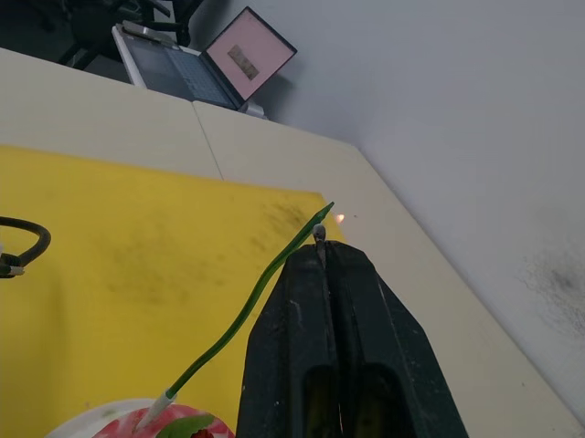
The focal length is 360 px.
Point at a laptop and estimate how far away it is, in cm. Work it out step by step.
Location: (249, 52)
Opposite edges: (141, 75), (295, 49)
Size in pixels = √((295 − 141)² + (75 − 49)²) = 156 px
Real size ≈ 38.5 cm
Distance = focal length × real size / size in pixels = 360 × 38.5 / 156 = 88.8 cm
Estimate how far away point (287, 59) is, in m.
0.907
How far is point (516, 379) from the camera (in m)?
0.464
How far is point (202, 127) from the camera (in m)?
0.513
